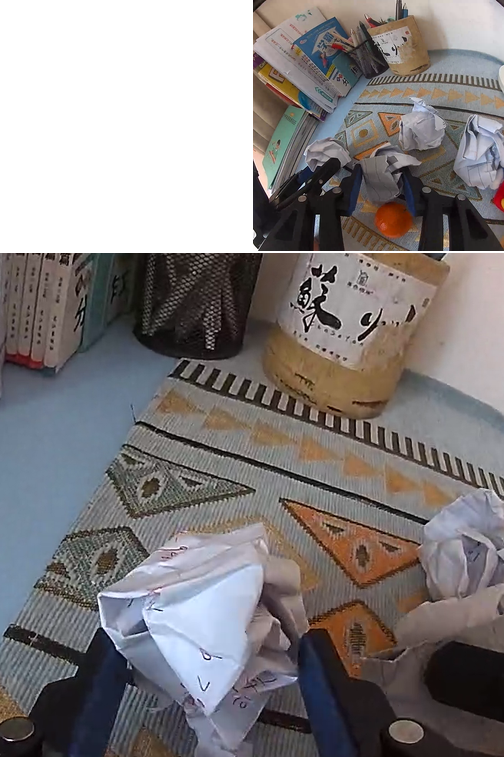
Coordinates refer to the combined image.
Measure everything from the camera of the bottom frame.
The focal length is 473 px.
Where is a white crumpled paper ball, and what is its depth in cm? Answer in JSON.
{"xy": [207, 613], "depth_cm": 9.9}
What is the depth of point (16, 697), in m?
0.127
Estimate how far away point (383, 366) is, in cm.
27.0
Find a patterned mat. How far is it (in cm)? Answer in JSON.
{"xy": [183, 483], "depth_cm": 21.3}
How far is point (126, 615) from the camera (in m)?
0.104
